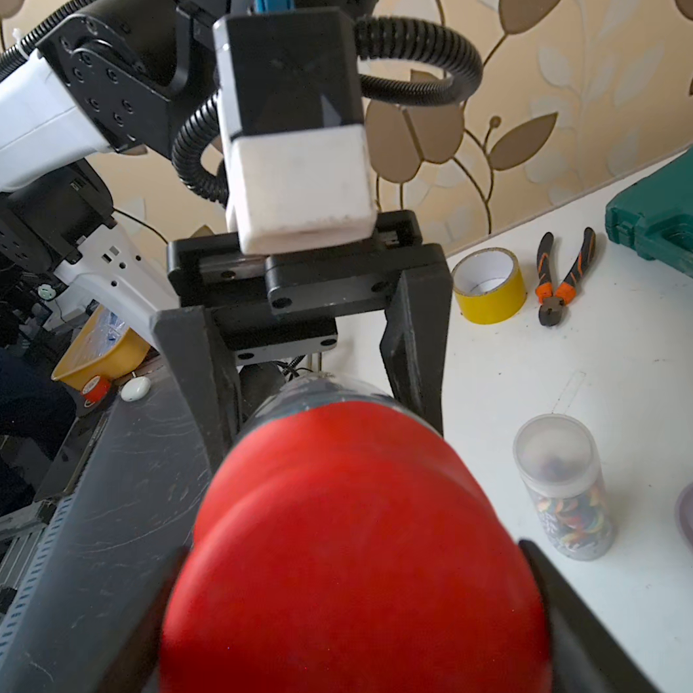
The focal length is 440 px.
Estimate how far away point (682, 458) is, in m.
0.375
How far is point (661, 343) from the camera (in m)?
0.451
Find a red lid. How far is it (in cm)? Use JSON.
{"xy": [357, 604], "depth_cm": 6.9}
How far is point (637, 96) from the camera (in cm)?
64.3
